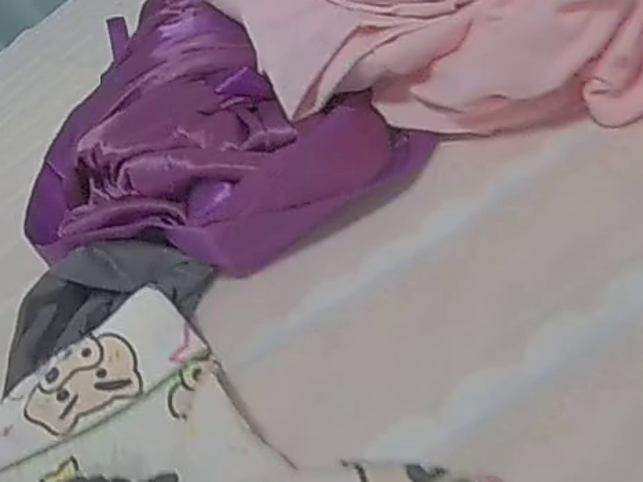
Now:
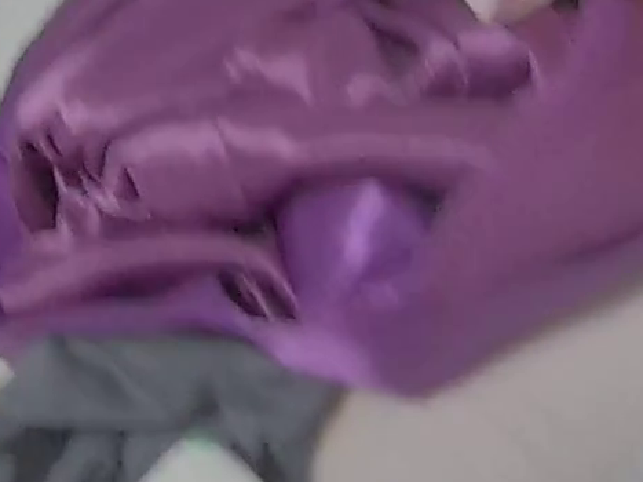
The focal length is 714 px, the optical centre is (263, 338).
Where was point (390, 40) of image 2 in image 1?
[243, 126]
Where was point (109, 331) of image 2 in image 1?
[109, 239]
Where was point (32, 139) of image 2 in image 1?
[84, 159]
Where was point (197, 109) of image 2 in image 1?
[158, 150]
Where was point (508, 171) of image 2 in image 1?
[267, 177]
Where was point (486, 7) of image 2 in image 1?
[291, 115]
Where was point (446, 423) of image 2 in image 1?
[251, 285]
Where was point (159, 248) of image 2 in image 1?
[136, 205]
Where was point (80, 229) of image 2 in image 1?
[100, 202]
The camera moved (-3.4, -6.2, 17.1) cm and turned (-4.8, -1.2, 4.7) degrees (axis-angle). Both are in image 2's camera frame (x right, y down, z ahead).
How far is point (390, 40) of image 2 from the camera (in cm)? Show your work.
Same point in image 1: (243, 126)
Lens distortion: too large to triangulate
Depth by eye: about 12.5 cm
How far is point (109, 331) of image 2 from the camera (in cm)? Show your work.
Same point in image 1: (109, 239)
Lens distortion: small
Corrected for the turn = (109, 239) rotated by (4.8, 1.2, -4.7) degrees = (112, 190)
Shift in y = 190 - 331 = -141 px
Pixels from centre = 190 - 338 = -148 px
Depth = (focal length * move down - pixels from centre * move ahead) / shift = (714 * (-6.2) - (-148) * 17.1) / (-141) = (-4426.8 - (-2530.8)) / (-141) = -1896 / (-141) = 13.4 cm
